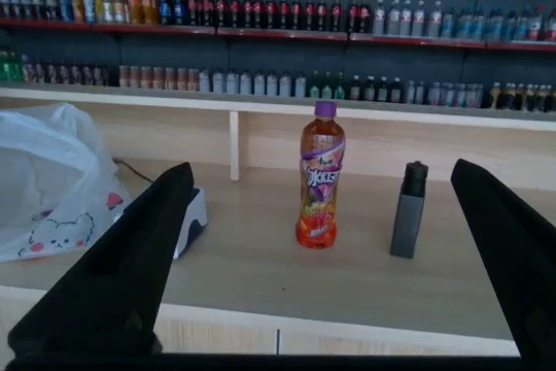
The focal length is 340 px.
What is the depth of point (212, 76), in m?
2.25
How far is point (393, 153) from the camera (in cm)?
79.8
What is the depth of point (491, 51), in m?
2.15
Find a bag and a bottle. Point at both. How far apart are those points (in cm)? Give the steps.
Bag: pixel (48, 190), depth: about 62.8 cm
Bottle: pixel (323, 134), depth: about 43.0 cm
Difference in the image plane: about 50.8 cm
Depth difference = 62.8 - 43.0 = 19.8 cm
Straight-line distance = sqrt(difference in the image plane^2 + depth difference^2) = sqrt(50.8^2 + 19.8^2) = 54.5 cm
